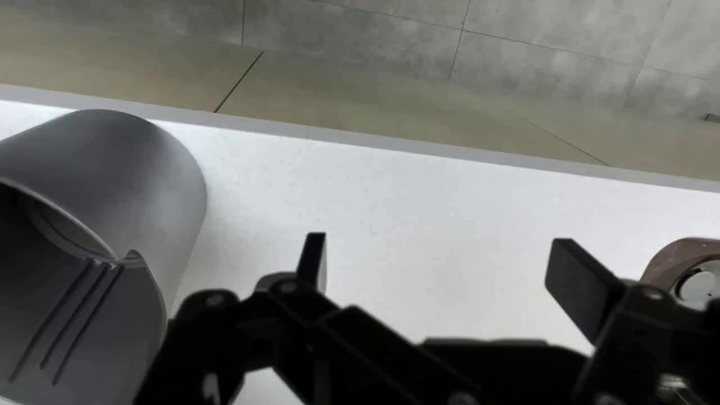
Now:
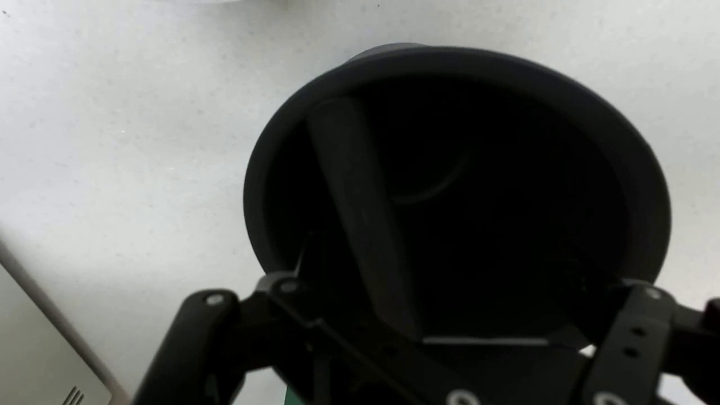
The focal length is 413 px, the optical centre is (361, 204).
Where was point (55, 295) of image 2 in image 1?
out of view
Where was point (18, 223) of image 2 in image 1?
out of view
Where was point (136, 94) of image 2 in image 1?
out of view
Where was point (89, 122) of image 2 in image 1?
out of view
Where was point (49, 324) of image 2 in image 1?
out of view
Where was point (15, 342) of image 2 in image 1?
out of view
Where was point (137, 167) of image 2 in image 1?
out of view
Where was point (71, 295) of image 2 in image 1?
out of view
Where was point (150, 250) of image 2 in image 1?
out of view
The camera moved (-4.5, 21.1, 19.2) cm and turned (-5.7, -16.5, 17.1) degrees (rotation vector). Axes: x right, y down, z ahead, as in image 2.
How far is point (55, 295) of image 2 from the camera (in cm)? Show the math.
Same point in image 1: out of view, so can't triangulate
Depth ≈ 38.7 cm
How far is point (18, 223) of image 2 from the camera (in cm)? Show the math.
Same point in image 1: out of view, so can't triangulate
Depth ≈ 34.6 cm
